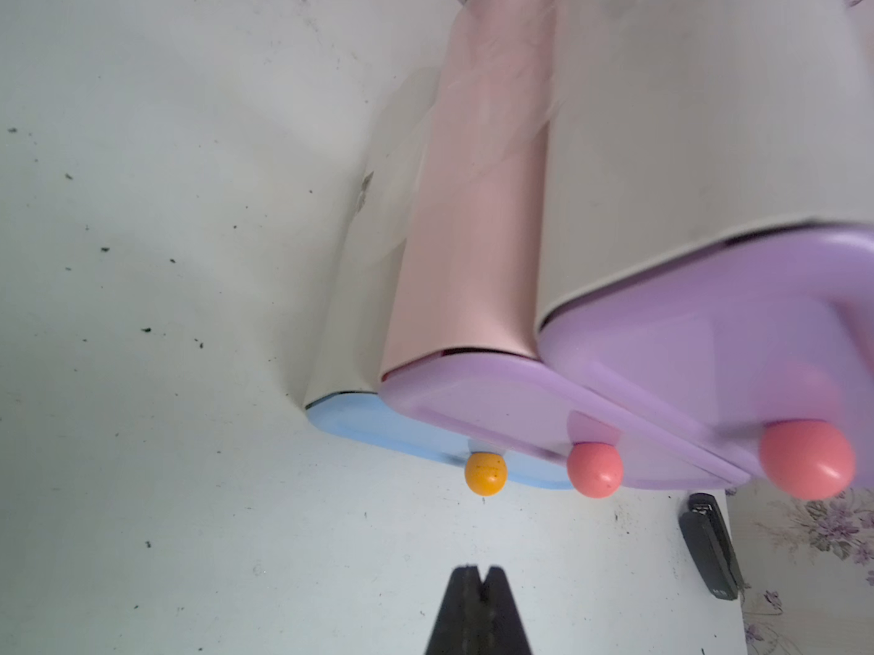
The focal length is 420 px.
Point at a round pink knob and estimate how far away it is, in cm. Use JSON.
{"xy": [595, 460], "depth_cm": 17.0}
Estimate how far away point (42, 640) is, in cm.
13.9
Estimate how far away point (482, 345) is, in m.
0.109
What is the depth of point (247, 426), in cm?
19.7
